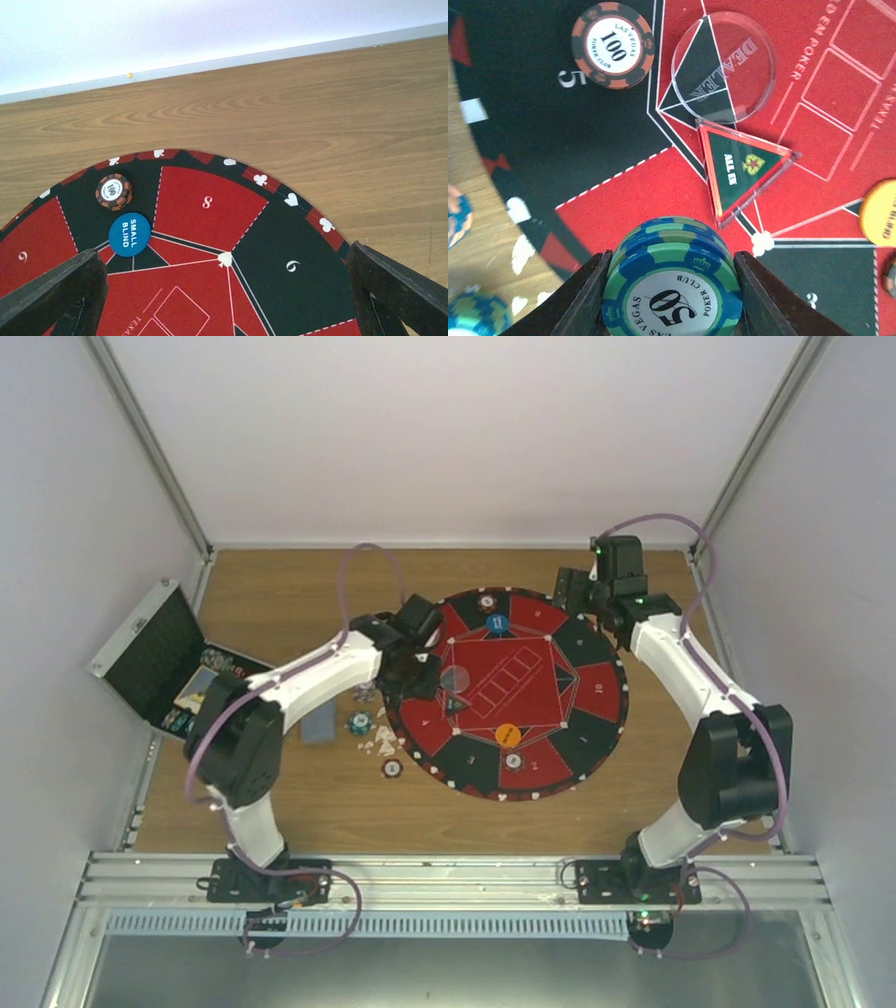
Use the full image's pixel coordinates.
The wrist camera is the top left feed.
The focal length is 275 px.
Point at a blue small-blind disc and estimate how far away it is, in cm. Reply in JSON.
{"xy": [129, 235], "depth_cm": 30.2}
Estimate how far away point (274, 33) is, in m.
0.383
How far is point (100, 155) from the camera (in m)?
0.357
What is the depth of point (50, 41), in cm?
36.0
